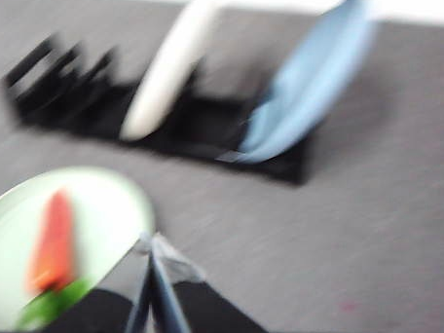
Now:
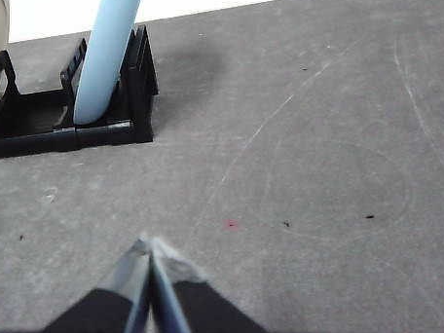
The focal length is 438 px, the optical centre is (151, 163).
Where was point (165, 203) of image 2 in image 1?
[302, 264]
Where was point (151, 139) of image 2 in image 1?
[303, 187]
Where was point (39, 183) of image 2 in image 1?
[202, 200]
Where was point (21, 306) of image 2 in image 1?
hidden
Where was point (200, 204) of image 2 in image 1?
[330, 278]
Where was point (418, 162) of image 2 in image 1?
out of view
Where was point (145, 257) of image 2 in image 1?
on the gripper
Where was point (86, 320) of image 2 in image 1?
on the gripper
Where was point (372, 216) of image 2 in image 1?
out of view
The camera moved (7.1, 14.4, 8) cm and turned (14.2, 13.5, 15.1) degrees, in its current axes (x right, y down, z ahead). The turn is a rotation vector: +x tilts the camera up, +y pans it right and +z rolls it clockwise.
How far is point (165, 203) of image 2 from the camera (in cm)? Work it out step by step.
Same point in image 1: (302, 264)
Lens distortion: small
With the camera's turn undone = (302, 264) rotated by (-14.2, -13.5, -15.1) degrees = (237, 345)
Shift in y = 345 - 203 = 142 px
Pixels from centre = 345 - 163 = 182 px
Depth = (focal length * move down - pixels from centre * move ahead) / shift = (438 * 14.4 - 182 * 8) / 142 = (6307.2 - 1456) / 142 = 4851.2 / 142 = 34.2 cm
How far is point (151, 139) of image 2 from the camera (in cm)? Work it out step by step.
Same point in image 1: (303, 187)
Lens distortion: small
With the camera's turn undone = (303, 187) rotated by (-14.2, -13.5, -15.1) degrees = (213, 267)
Shift in y = 267 - 139 = 128 px
Pixels from centre = 267 - 163 = 104 px
Depth = (focal length * move down - pixels from centre * move ahead) / shift = (438 * 14.4 - 104 * 8) / 128 = (6307.2 - 832) / 128 = 5475.2 / 128 = 42.8 cm
